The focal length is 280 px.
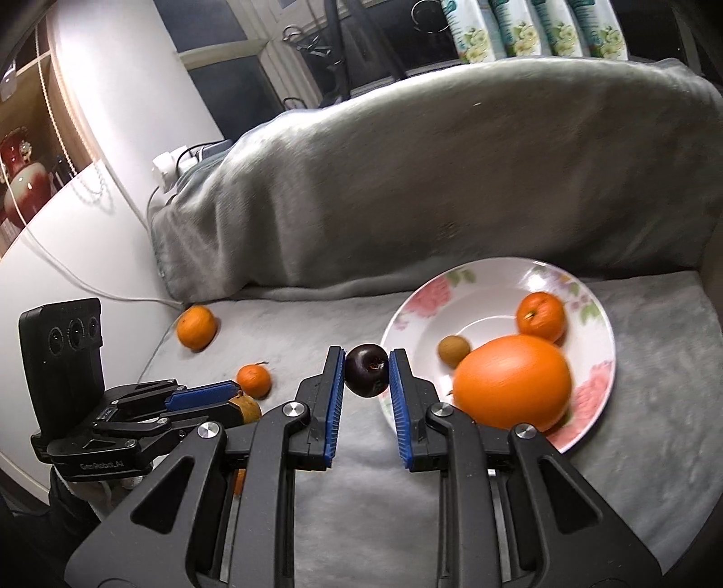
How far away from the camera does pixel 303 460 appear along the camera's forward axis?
65mm

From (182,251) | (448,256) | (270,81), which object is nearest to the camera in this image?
(448,256)

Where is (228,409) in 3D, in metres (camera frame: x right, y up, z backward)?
(-0.078, -0.072, -0.136)

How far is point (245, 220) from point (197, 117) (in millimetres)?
494

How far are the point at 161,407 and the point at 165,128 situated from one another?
0.615 metres

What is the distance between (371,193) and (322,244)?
84mm

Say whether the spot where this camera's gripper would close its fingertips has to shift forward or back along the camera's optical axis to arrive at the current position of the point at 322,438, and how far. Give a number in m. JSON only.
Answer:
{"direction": "back", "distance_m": 0.059}

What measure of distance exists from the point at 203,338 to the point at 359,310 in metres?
0.252

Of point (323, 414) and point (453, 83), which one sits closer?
point (323, 414)

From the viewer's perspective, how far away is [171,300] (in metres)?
0.490

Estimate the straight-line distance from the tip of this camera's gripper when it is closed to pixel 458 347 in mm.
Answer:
94

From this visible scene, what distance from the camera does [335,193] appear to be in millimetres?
232

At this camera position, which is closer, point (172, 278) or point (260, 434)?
point (260, 434)

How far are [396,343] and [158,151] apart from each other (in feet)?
2.061

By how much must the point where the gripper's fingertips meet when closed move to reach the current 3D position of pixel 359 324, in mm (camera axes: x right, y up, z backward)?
(-5, -3, -157)

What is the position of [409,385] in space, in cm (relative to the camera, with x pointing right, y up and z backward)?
(1.6, -3.5, -9.3)

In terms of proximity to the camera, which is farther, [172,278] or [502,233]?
[172,278]

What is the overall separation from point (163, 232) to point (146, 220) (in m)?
0.093

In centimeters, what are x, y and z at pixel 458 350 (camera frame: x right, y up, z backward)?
(7.0, -4.8, -19.2)

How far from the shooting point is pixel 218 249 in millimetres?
350

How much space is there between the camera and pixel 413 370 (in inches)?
8.06

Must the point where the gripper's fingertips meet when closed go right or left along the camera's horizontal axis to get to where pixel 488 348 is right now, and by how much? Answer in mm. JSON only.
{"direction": "right", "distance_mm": 72}

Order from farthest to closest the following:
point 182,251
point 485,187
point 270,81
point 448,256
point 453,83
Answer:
1. point 270,81
2. point 182,251
3. point 448,256
4. point 485,187
5. point 453,83

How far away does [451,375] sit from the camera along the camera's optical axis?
20.0cm

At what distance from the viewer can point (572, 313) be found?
169mm

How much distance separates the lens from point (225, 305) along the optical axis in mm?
438

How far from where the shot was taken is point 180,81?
442mm
